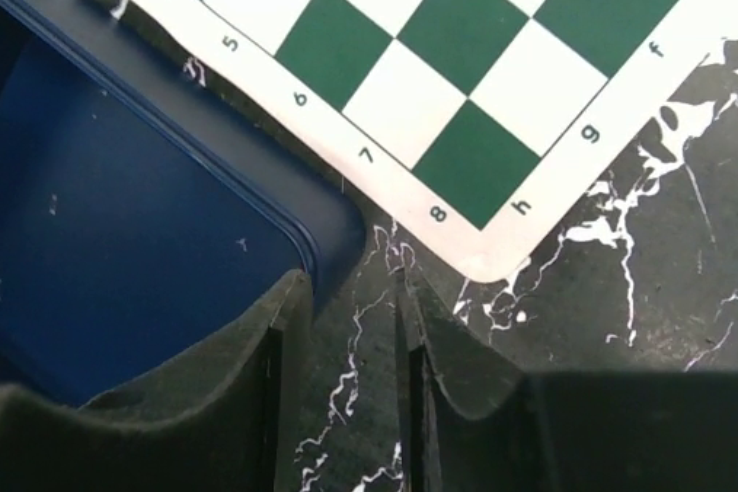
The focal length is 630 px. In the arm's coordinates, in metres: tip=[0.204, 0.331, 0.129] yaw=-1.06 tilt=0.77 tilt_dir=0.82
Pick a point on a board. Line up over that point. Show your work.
Board: pixel (460, 8)
Spot straight below the gripper: (438, 212)
Error right in the image ≈ 0.009 m
Error up in the image ≈ 0.079 m
Image right, in the arm's axes = (cos(yaw), sin(yaw)) = (cos(-1.06), sin(-1.06)) = (0.489, -0.872)
Image up, in the arm's axes = (-sin(yaw), cos(yaw)) = (0.872, 0.489)
Move = error right × image right + error up × image up = 0.009 × (0.489, -0.872) + 0.079 × (0.872, 0.489) = (0.073, 0.031) m
Target = tip + move = (0.204, 0.331) + (0.073, 0.031) = (0.277, 0.362) m
Distance to move = √(0.073² + 0.031²) = 0.079 m
Lined up already (within 0.02 m)? 0.079 ≥ 0.02, so no
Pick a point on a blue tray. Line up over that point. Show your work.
Blue tray: pixel (79, 214)
Spot straight below the gripper: (438, 212)
Error right in the image ≈ -0.172 m
Error up in the image ≈ -0.007 m
Image right, in the arm's axes = (cos(yaw), sin(yaw)) = (cos(-1.06), sin(-1.06)) = (0.489, -0.872)
Image up, in the arm's axes = (-sin(yaw), cos(yaw)) = (0.872, 0.489)
Move = error right × image right + error up × image up = -0.172 × (0.489, -0.872) + (-0.007) × (0.872, 0.489) = (-0.090, 0.147) m
Target = tip + move = (0.204, 0.331) + (-0.090, 0.147) = (0.114, 0.478) m
Distance to move = √((-0.090)² + 0.147²) = 0.172 m
Lined up already (within 0.02 m)? 0.172 ≥ 0.02, so no
